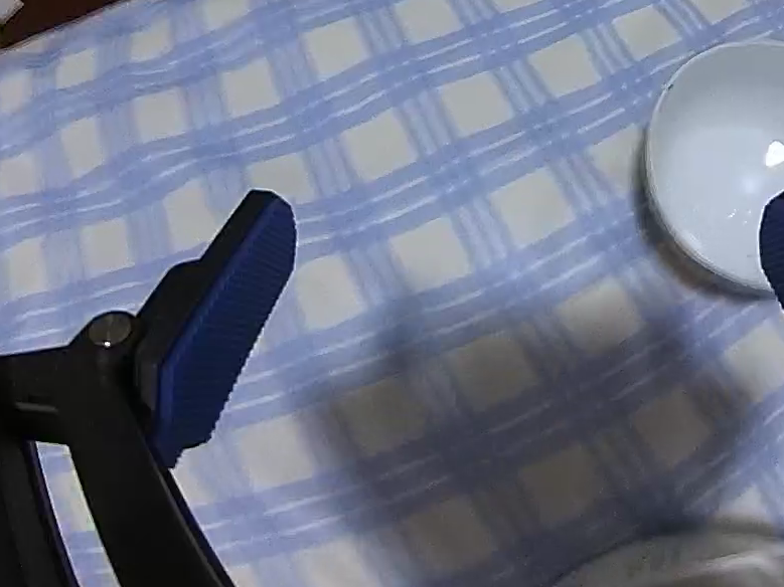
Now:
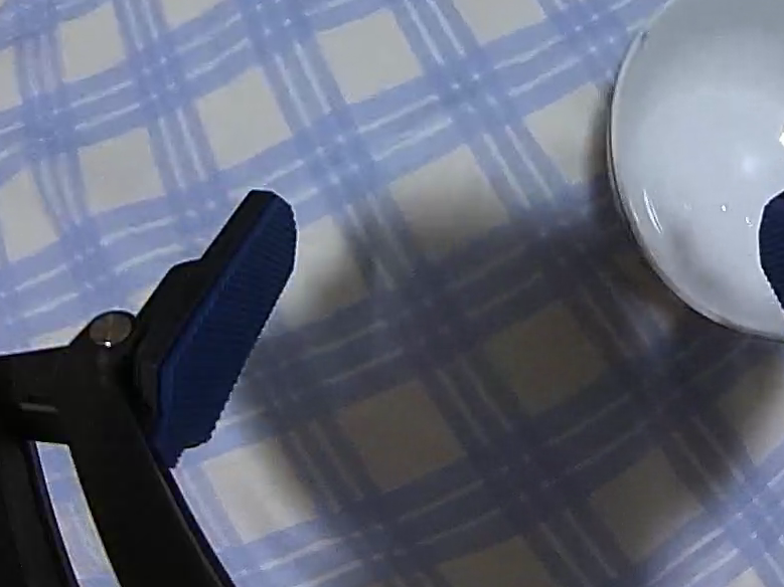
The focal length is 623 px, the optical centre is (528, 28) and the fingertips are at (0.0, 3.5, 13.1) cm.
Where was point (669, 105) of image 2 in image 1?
[690, 136]
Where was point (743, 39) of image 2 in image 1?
[745, 91]
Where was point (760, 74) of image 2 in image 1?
[756, 117]
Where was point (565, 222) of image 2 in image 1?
[616, 221]
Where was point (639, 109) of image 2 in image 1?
[667, 139]
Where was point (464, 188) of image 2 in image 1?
[544, 197]
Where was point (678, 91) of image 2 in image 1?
[697, 127]
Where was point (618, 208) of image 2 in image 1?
[654, 210]
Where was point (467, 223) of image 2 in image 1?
[545, 221]
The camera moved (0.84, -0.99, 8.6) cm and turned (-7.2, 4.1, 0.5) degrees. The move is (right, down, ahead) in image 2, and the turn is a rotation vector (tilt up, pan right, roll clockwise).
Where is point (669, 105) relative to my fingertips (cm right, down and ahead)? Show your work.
Same point in image 1: (690, 136)
Lens distortion: too large to triangulate
Depth by eye ~ 19.4 cm
Right of the camera = (x - centre x) * depth / focal length = (669 - 528) * 19.4 / 623 = 4.4 cm
Down from the camera = (y - centre y) * depth / focal length = (105 - 28) * 19.4 / 623 = 2.4 cm
Offset = (right, down, depth) - fingertips = (4.4, 2.4, 19.4) - (0.0, 3.5, 13.1) = (4.4, -1.1, 6.3) cm
Between the fingers? no
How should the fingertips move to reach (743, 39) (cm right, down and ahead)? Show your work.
Same point in image 1: (745, 91)
Lens distortion: too large to triangulate
Depth by eye ~ 19.1 cm
Right of the camera ~ 6.9 cm
Down from the camera ~ 0.3 cm
Offset = (right, down, depth) - fingertips = (6.9, 0.3, 19.1) - (0.0, 3.5, 13.1) = (6.9, -3.2, 6.0) cm
Between the fingers? no
